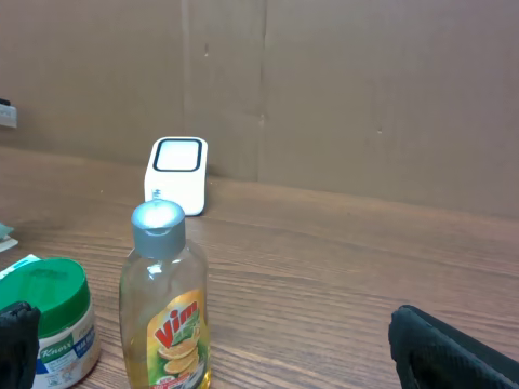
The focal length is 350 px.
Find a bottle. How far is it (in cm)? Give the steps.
Position in the image: (164, 319)
Endpoints: (120, 296), (205, 293)
Size in pixels = sqrt((205 - 120)^2 + (296 - 293)^2) = 85 px
Real size: about 5.3 cm
Distance from the camera = focal length * real size / size in pixels = 350 * 5.3 / 85 = 21.8 cm
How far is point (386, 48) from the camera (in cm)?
50.2
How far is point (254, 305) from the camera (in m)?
0.361
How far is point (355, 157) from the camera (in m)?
0.581
